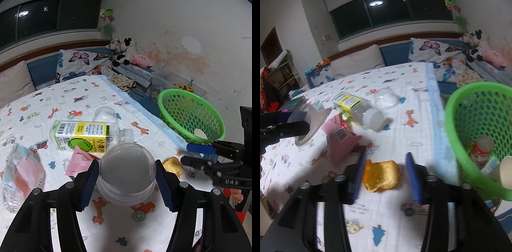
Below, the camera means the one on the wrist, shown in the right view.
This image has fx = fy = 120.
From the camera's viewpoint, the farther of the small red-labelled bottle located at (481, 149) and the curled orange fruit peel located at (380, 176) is the small red-labelled bottle.
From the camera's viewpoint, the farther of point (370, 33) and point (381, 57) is point (370, 33).
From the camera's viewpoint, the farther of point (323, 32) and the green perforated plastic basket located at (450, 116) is point (323, 32).
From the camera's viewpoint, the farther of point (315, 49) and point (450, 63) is point (315, 49).
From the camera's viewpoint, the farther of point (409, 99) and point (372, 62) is point (372, 62).
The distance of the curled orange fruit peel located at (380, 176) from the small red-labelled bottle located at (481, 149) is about 26.0cm.
